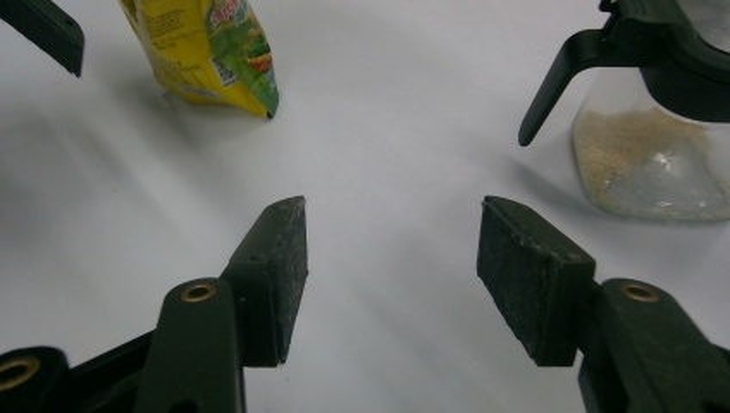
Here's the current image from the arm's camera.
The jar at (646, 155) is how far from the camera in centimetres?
The jar at (646, 155) sits about 19.6 cm away.
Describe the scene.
Two dark gripper jaws reach over a white surface, with an empty space between them. A yellow and green packet stands at the upper left, and a clear container with a black handle and tan grainy contents is at the upper right. Another dark object pokes in at the top left corner.
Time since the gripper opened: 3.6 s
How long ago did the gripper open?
3.6 s ago
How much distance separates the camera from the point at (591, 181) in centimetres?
Roughly 19.2 cm from the viewpoint.
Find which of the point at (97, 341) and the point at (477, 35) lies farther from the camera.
the point at (477, 35)
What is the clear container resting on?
The clear container is resting on a white surface.
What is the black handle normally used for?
Holding and lifting the container
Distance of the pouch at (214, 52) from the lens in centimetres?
About 20.7 cm from the camera.
